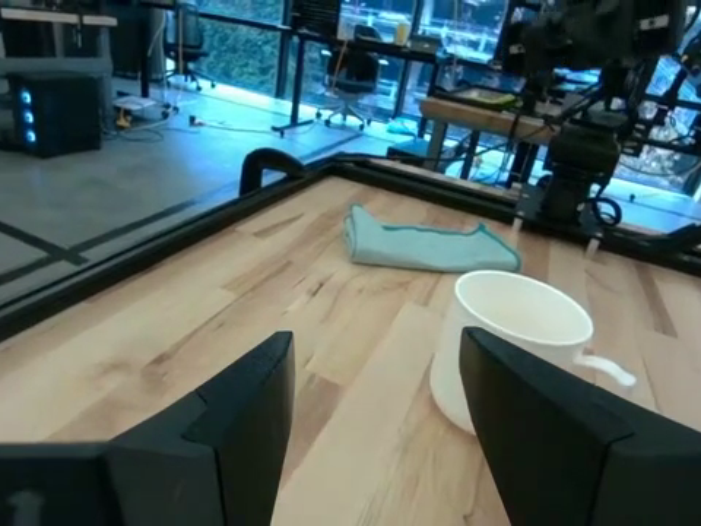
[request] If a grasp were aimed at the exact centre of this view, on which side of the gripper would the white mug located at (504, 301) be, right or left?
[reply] Right.
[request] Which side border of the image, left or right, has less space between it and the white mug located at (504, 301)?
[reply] Right.
